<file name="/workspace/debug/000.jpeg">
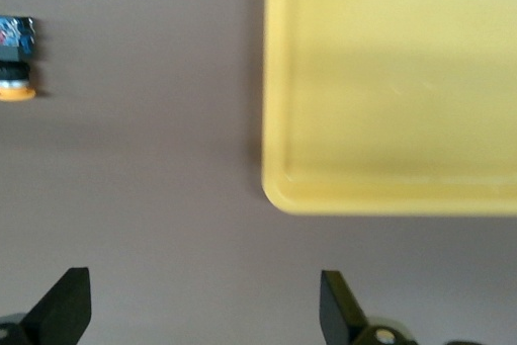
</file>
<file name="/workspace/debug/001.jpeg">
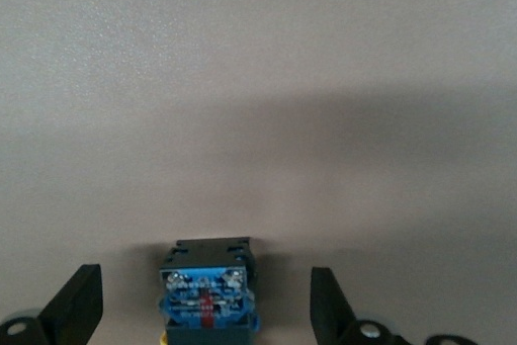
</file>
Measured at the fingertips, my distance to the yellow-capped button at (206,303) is two centimetres.
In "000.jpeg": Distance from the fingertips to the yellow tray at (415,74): thirty-two centimetres.
